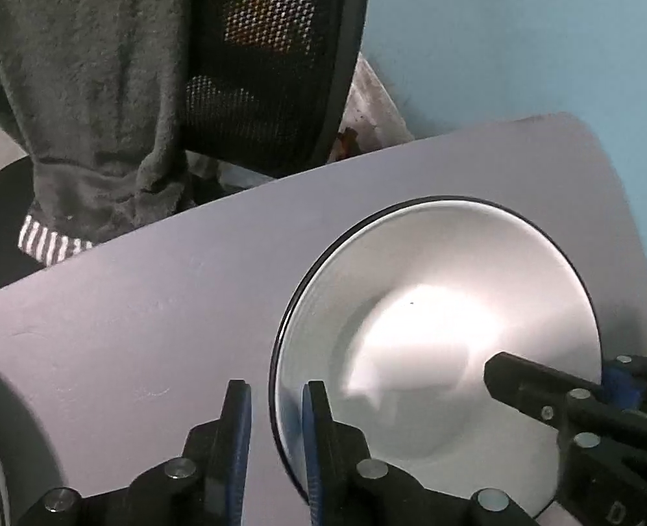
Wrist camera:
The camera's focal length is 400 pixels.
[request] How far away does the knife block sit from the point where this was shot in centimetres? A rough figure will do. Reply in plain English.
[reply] I can't tell, because I don't see any knife block.
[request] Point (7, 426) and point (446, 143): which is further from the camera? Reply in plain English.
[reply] Of point (7, 426) and point (446, 143), the one with the larger depth is point (446, 143).
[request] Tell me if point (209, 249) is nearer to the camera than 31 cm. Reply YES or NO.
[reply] YES
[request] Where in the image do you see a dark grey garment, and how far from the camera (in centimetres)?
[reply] (70, 27), 21 cm
